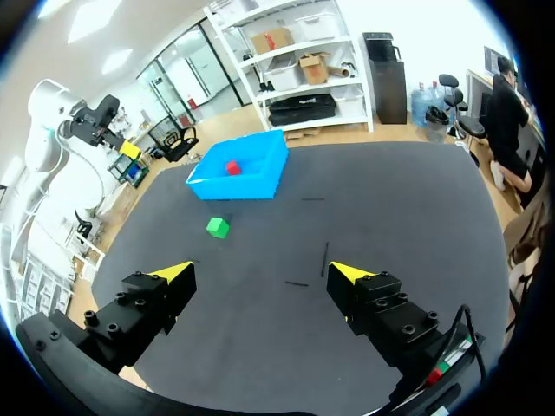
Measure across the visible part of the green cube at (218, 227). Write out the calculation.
Physical size ≈ 4.6 cm
Endpoints: (208, 222), (228, 232)
Apparent size = √((228 - 208)² + (232 - 222)²) = 22 px
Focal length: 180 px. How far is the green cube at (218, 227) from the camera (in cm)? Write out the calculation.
Distance = focal length × physical size / apparent size = 180 × 4.6 / 22 = 37.6 cm
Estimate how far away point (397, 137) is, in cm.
130.7
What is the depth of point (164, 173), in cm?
75.3
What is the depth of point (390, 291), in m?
0.064
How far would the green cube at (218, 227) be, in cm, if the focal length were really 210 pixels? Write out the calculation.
Distance = focal length × physical size / apparent size = 210 × 4.6 / 22 = 43.9 cm
